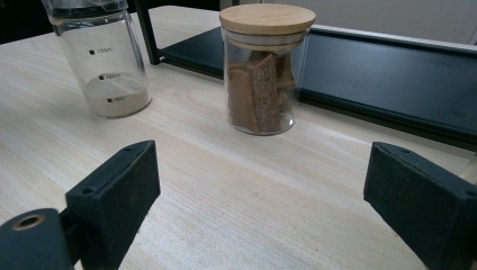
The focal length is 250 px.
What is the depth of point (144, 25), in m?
0.29
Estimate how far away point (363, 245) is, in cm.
12.9
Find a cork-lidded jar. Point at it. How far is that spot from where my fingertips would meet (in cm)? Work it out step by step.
Where the fingertips would meet: at (257, 149), depth ≈ 11.2 cm
Cork-lidded jar: at (266, 28), depth ≈ 14.9 cm
Ahead = object depth − fingertip depth = 14.9 − 11.2 = 3.7 cm
Right of the fingertips ≈ 0.8 cm
Down from the fingertips ≈ -7.1 cm
Total distance = √(ahead² + right² + down²) = √(3.7² + 0.8² + (-7.1)²) = 8.0 cm
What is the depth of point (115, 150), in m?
0.19
